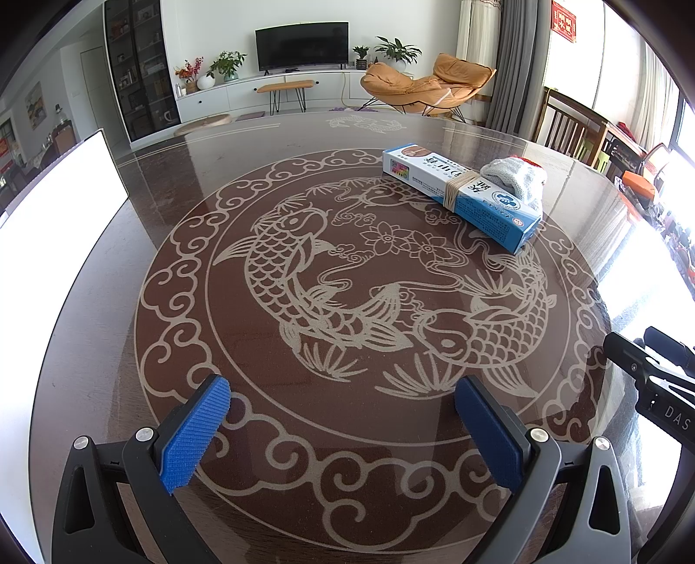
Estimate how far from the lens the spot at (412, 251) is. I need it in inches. approx. 6.6 in
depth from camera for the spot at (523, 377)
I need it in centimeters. approx. 11.4 cm
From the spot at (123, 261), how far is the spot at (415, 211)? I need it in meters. approx. 0.245 m
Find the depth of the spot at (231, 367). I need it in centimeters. approx. 12.1 cm
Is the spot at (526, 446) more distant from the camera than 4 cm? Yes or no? yes
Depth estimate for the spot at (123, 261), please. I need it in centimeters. approx. 16.9 cm
